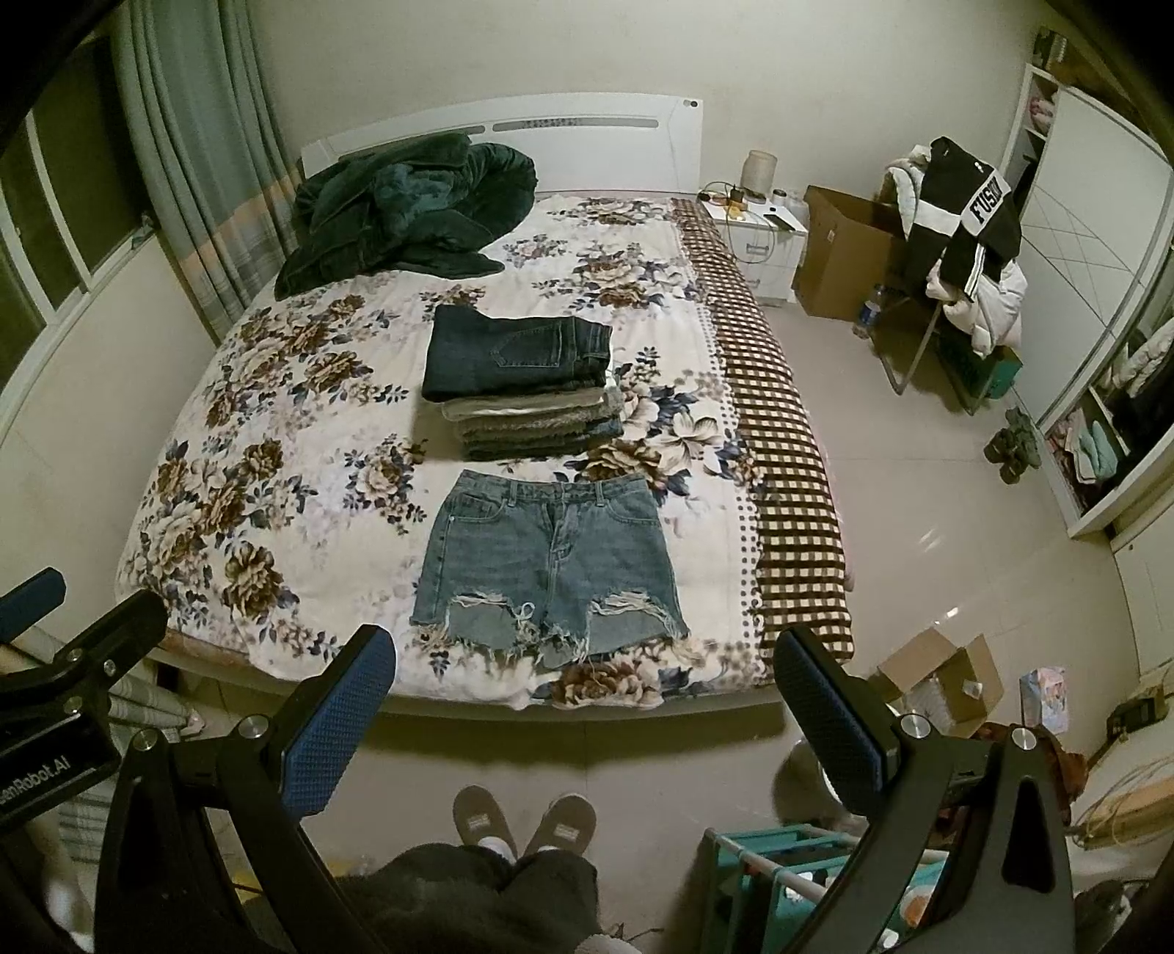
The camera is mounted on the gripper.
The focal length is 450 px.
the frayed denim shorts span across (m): 0.433
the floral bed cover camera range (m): 0.850
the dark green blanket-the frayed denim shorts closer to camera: frayed denim shorts
